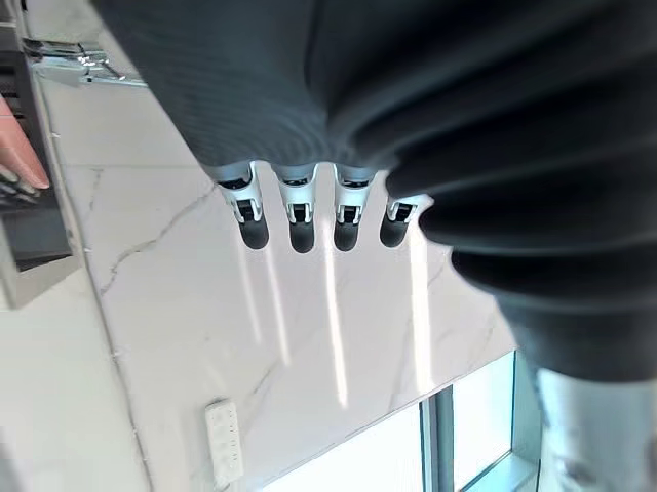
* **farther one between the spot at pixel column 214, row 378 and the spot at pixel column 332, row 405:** the spot at pixel column 332, row 405
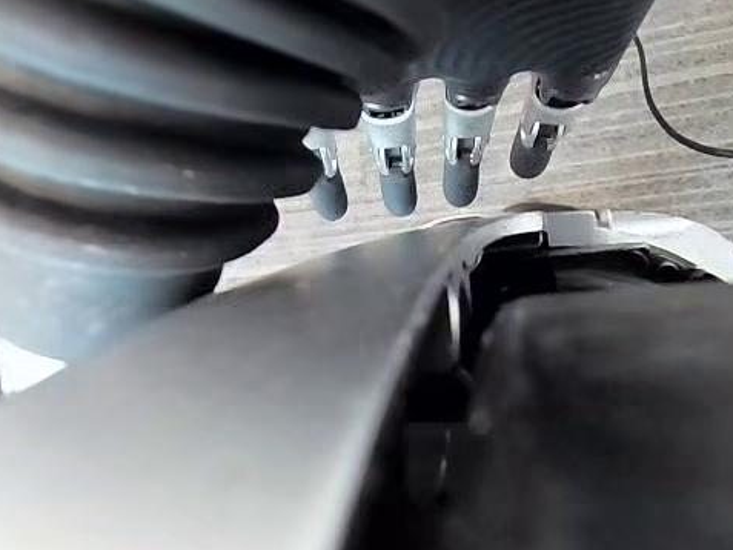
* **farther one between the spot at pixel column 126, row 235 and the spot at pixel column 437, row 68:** the spot at pixel column 437, row 68
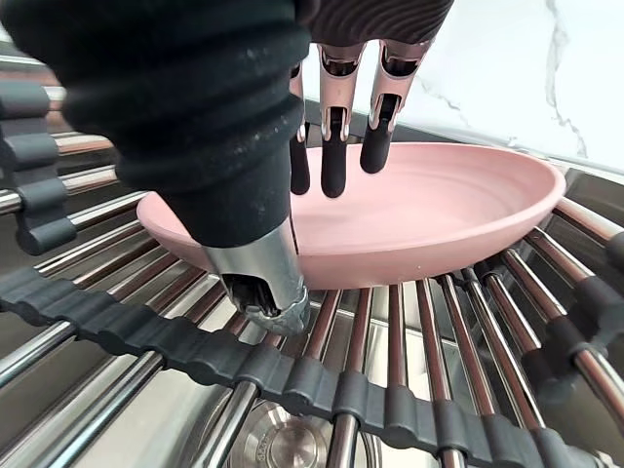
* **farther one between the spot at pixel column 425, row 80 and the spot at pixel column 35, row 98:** the spot at pixel column 425, row 80
